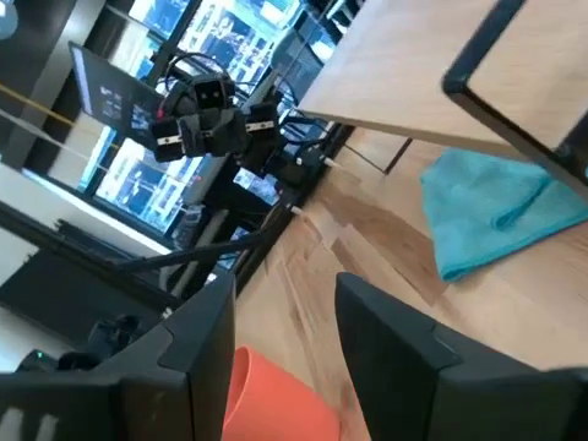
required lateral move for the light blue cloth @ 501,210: right
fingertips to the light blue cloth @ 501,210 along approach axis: 0.19 m
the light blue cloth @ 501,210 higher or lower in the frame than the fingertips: higher
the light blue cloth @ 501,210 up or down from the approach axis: down
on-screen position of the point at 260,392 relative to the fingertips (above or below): below
